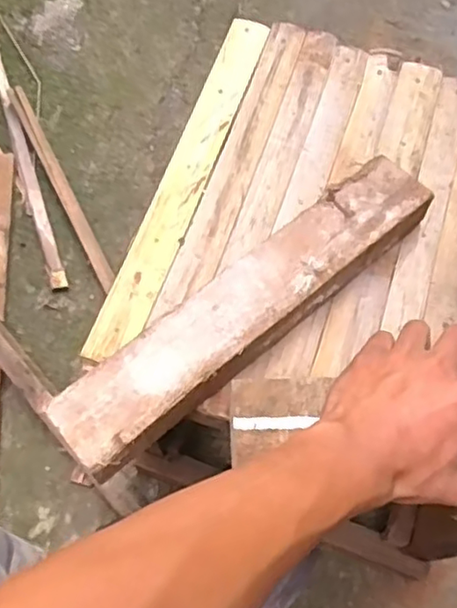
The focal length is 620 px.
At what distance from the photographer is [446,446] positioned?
0.359 metres

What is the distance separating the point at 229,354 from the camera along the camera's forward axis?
0.425m

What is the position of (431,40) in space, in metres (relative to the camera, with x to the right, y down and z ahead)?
(0.369, -0.477, 1.138)

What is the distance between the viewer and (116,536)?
0.772 feet

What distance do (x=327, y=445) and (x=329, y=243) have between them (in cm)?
17.7

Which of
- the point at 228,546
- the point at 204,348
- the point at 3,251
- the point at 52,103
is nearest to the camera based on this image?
the point at 228,546

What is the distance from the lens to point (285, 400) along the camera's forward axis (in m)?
0.408

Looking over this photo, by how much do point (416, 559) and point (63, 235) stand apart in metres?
0.667

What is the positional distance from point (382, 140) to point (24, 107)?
2.325ft

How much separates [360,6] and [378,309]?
2.989ft

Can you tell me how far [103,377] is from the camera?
42.3 cm

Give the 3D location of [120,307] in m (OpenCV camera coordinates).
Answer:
(-0.084, 0.003, 0.487)

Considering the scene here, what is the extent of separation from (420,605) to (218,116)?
2.031 feet

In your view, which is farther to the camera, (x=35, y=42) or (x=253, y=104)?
(x=35, y=42)

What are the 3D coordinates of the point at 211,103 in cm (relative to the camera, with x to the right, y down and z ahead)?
(-1.5, -18.1, 56.6)

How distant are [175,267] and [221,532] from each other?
280mm

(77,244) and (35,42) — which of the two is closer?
(77,244)

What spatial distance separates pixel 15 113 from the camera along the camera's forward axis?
103.8cm

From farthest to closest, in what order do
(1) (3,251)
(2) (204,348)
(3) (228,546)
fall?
1. (1) (3,251)
2. (2) (204,348)
3. (3) (228,546)

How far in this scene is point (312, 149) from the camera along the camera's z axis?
55.0 cm

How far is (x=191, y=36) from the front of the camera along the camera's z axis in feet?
3.803

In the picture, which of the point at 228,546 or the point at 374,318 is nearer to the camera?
the point at 228,546

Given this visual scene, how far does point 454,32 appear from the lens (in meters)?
1.145
